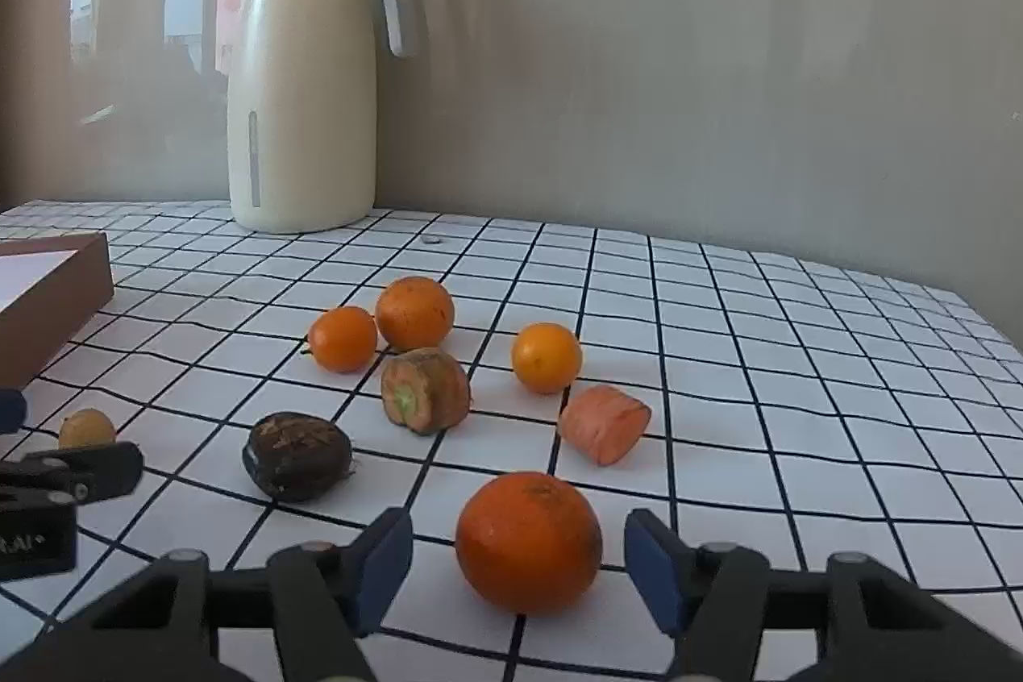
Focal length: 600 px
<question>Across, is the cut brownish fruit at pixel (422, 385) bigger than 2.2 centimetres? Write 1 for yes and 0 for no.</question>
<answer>1</answer>
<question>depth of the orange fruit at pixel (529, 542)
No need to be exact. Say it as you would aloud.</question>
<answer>fourteen centimetres</answer>
